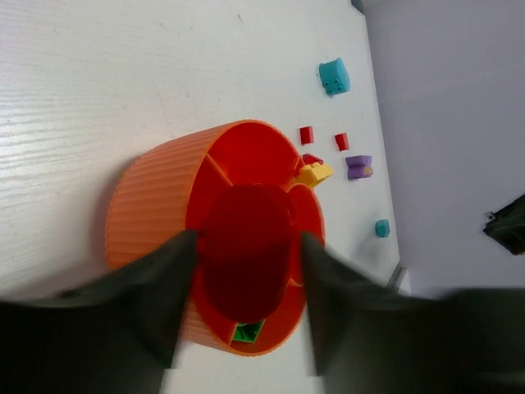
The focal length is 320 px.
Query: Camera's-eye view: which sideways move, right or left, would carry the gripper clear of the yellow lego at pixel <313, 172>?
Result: Left
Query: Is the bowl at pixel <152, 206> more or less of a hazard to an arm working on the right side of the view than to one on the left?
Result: Less
